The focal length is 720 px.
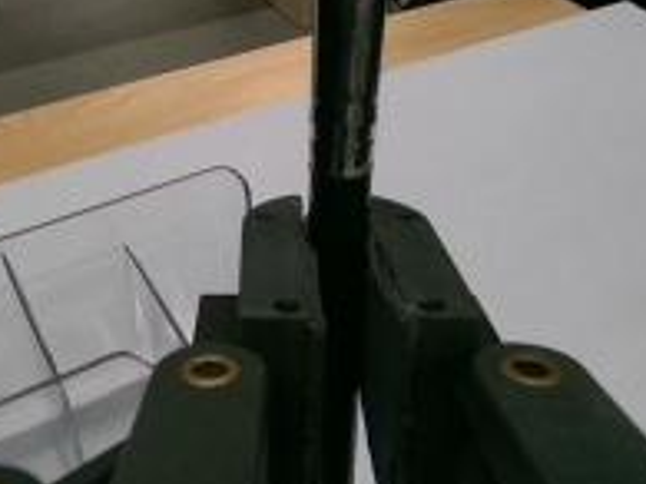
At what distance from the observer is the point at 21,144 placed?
44.6 centimetres

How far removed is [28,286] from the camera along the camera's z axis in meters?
0.24

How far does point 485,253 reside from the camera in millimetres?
386

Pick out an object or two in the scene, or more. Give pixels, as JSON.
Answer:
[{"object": "slim dark brush", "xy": [342, 97]}]

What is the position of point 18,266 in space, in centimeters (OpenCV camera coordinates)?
(-10.1, 0.8, 22.9)

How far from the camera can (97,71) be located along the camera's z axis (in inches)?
62.64

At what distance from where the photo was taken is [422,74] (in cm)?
51.1

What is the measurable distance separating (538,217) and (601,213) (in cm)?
3.7

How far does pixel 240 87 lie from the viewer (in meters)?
0.52

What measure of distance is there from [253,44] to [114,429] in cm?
161.2

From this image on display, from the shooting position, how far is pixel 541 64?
0.54m

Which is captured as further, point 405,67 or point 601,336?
point 405,67

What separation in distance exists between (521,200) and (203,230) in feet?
0.73

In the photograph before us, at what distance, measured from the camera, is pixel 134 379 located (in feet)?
0.68

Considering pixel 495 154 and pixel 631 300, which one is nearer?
pixel 631 300

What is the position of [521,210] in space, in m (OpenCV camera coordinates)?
(0.110, -0.018, 0.414)

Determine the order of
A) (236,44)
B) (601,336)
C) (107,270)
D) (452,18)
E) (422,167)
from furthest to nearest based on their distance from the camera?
(236,44)
(452,18)
(422,167)
(601,336)
(107,270)
